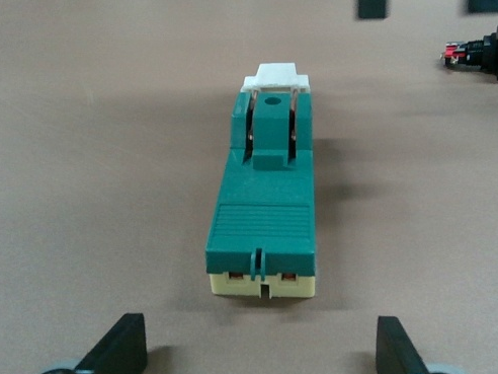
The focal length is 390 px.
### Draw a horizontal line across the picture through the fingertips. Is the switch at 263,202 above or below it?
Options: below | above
above

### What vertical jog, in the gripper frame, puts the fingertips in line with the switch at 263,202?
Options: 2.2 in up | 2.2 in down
2.2 in up

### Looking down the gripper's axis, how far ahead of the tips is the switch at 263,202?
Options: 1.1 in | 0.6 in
0.6 in

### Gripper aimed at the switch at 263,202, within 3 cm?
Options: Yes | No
No

